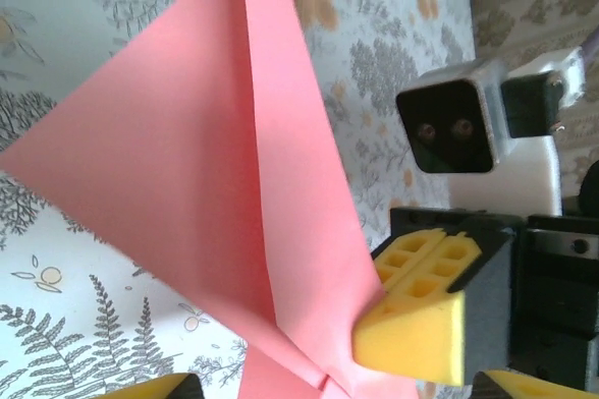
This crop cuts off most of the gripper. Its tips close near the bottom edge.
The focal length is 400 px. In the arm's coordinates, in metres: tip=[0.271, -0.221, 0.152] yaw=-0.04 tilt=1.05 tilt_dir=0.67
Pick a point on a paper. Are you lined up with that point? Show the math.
Paper: pixel (227, 201)
Spot straight below the gripper: (89, 352)
Offset right in the image ~ -0.021 m, ignoring height (the point only appears right of the landing spot because of the viewpoint)
Offset up in the image ~ 0.044 m
Image right, in the arm's axes = (cos(yaw), sin(yaw)) = (cos(-0.04), sin(-0.04)) = (0.999, -0.040)
Image up, in the arm's axes = (-sin(yaw), cos(yaw)) = (0.040, 0.999)
Move = offset right * image right + offset up * image up = -0.021 * (0.999, -0.040) + 0.044 * (0.040, 0.999) = (-0.019, 0.045) m
Target = tip + move = (0.271, -0.221) + (-0.019, 0.045) = (0.252, -0.176) m
Distance to move = sqrt((-0.019)**2 + 0.045**2) = 0.049 m
Lined up (within 0.02 m)? 0.049 >= 0.02, so no
